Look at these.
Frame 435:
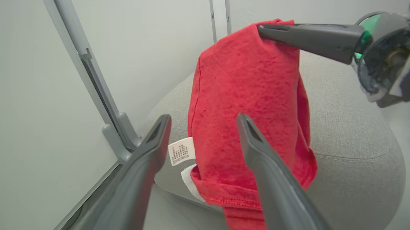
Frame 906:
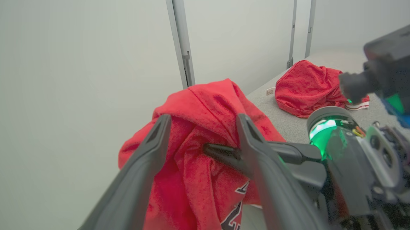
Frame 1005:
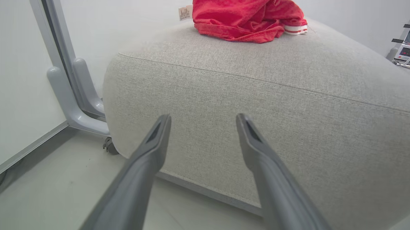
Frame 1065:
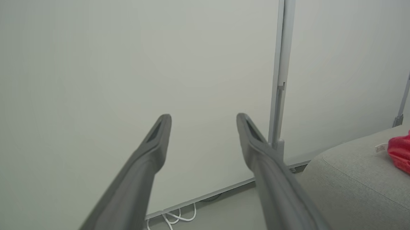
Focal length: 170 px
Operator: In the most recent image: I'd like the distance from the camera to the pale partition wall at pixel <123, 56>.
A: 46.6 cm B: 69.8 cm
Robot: A
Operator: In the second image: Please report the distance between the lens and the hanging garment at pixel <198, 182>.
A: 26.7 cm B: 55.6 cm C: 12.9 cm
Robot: C
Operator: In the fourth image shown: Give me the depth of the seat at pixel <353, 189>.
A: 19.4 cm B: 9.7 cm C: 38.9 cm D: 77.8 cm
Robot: C
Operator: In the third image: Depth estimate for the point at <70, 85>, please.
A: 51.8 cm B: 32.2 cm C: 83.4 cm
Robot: A
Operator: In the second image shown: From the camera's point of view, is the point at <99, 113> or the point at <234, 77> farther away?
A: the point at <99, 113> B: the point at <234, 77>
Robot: B
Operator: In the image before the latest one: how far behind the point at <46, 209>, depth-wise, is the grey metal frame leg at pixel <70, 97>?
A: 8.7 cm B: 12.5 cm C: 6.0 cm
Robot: B
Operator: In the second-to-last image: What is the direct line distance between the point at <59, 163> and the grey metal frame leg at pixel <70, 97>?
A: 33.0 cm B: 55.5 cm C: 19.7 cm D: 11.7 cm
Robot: C
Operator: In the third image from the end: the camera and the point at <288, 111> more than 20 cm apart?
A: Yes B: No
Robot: A
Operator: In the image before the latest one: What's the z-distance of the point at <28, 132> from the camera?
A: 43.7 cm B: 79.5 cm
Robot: A
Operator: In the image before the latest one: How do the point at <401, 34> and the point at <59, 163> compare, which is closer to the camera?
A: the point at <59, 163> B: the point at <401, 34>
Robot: A
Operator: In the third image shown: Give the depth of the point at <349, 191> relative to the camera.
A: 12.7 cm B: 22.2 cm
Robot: B
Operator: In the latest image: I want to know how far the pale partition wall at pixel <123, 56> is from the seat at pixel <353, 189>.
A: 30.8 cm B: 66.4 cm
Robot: B
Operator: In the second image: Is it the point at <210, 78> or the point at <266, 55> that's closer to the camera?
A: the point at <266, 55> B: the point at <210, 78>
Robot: B
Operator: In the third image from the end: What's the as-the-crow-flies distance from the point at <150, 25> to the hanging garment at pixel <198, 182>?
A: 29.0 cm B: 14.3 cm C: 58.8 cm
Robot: C
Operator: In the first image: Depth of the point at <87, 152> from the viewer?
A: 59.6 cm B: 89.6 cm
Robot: A
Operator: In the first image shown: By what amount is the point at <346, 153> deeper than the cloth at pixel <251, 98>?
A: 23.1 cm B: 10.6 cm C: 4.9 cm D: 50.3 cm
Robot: B
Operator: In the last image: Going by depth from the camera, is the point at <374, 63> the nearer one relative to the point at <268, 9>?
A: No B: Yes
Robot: A
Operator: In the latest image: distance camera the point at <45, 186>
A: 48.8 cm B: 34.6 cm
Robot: A
